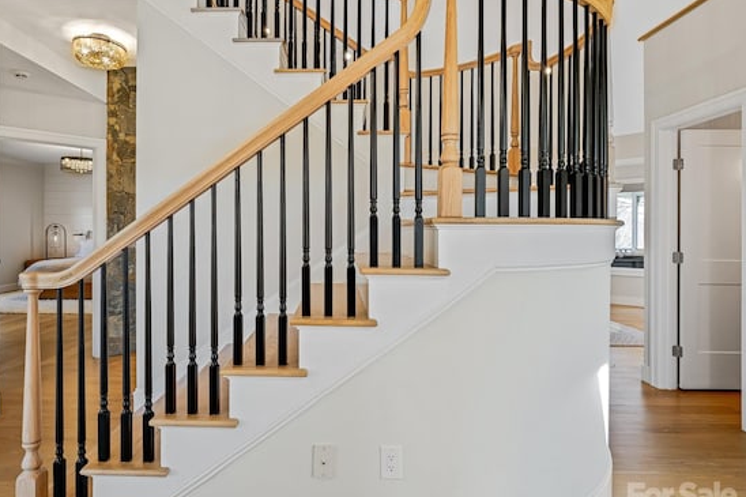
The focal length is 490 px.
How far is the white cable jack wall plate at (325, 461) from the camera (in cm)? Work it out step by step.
Edges: (323, 443), (323, 479)
Physical size ~ 13.0 cm
Size in pixels = 479 - 443 = 36 px
Depth = focal length * physical size / size in pixels = 490 * 13.0 / 36 = 176.9 cm
